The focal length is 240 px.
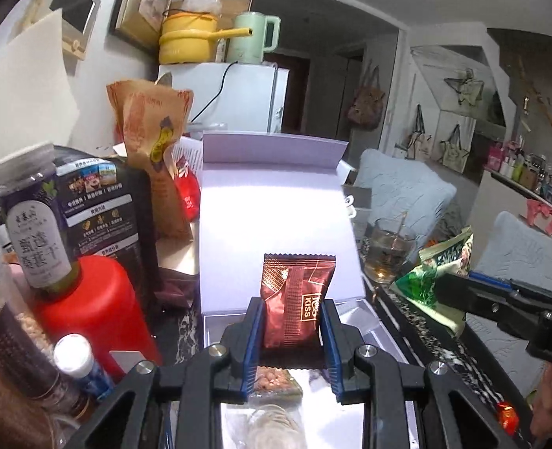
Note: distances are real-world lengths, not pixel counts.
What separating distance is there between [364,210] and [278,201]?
0.777ft

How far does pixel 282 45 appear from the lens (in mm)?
2823

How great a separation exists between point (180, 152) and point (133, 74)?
1.747 feet

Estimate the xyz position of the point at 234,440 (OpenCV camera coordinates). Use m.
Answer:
(-0.047, 0.219, 0.171)

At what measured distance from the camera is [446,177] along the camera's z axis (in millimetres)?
1841

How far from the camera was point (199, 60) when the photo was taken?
2.359ft

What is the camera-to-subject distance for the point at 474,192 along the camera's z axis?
5.033ft

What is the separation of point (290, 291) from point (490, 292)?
108mm

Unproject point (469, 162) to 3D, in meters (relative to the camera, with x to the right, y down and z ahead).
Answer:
(2.046, -0.718, 1.913)

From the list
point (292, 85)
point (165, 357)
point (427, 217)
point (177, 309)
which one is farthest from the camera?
point (292, 85)

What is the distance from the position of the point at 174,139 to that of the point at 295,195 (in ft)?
0.630

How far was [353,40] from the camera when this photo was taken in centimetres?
205.7

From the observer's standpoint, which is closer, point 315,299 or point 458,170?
point 315,299

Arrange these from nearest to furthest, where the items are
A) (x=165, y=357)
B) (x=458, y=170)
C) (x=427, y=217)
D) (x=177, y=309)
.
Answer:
(x=165, y=357) → (x=177, y=309) → (x=427, y=217) → (x=458, y=170)

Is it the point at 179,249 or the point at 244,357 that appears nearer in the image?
the point at 244,357

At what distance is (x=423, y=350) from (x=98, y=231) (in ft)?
1.555

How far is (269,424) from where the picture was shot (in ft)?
0.592

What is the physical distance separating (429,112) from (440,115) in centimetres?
18.7

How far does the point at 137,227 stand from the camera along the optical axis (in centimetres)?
25.8

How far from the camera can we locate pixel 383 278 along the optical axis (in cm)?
43.3

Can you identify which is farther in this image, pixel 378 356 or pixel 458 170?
pixel 458 170

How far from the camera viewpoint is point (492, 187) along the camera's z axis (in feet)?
3.776

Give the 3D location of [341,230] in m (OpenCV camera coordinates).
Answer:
(0.098, 0.009, 0.350)
